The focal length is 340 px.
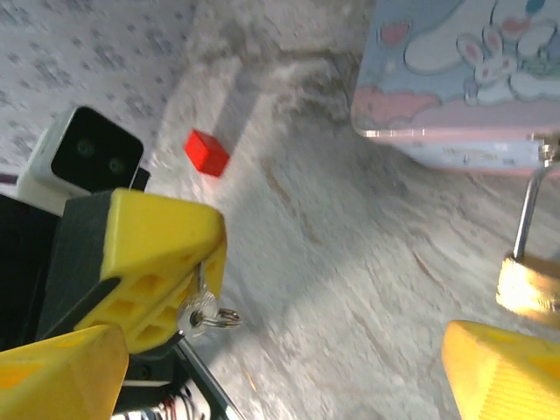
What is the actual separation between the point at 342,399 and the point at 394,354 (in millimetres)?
52

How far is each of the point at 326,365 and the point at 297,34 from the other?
1.002 feet

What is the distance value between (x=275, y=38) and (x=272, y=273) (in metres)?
0.254

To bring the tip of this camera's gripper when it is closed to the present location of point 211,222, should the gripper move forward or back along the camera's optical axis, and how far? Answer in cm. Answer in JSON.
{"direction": "forward", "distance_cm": 2.6}

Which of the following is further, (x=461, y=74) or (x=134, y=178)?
(x=134, y=178)

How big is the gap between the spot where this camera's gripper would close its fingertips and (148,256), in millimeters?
50

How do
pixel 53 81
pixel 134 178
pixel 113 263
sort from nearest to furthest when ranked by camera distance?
1. pixel 113 263
2. pixel 134 178
3. pixel 53 81

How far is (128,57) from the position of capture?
559 mm

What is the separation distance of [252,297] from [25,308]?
0.671 ft

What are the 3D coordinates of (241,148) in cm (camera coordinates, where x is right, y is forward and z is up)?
(-4.4, 37.9, 6.9)

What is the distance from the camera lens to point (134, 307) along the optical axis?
4.62 inches

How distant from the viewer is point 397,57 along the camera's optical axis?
157 millimetres

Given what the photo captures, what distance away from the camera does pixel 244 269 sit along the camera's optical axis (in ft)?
1.090

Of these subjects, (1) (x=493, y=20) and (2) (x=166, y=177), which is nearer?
(1) (x=493, y=20)

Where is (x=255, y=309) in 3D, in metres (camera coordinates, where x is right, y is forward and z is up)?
(-0.023, 0.308, -0.089)

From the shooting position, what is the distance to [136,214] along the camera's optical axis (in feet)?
0.378

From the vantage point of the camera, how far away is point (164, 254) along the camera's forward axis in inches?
4.30

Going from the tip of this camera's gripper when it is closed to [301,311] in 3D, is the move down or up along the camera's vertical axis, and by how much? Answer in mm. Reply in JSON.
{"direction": "down", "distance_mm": 44}

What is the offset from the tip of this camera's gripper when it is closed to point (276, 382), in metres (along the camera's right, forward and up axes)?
(-0.004, 0.179, -0.103)

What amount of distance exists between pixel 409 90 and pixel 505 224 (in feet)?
0.294

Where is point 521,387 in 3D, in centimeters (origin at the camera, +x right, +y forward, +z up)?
(4.6, 6.5, -3.4)

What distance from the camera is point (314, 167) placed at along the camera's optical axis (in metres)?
0.289

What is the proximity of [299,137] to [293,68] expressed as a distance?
0.079 metres

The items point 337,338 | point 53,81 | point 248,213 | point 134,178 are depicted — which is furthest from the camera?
point 53,81

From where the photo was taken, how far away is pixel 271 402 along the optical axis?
0.895 ft

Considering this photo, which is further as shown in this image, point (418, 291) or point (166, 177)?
point (166, 177)

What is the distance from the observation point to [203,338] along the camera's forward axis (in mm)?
361
